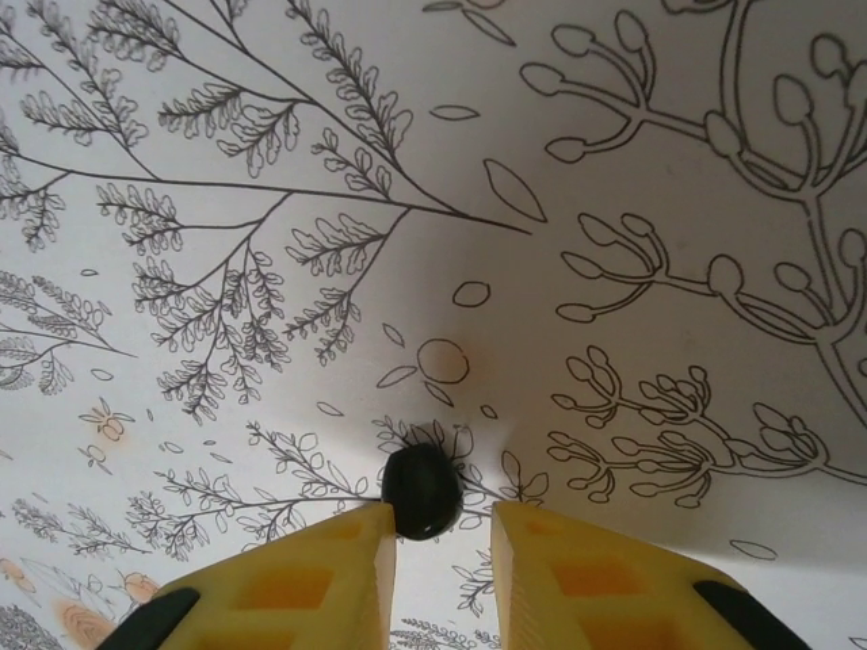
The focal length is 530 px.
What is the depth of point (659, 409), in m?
0.080
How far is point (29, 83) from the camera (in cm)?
9.2
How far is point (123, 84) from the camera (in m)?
0.086
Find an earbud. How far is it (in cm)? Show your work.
Position in the image: (423, 490)
Edge pixels: (403, 447), (441, 532)
Apparent size = sqrt((441 - 403)**2 + (532 - 447)**2) = 93 px
Actual size ~ 1.8 cm
Distance = focal length * actual size / apparent size = 530 * 1.8 / 93 = 10.3 cm
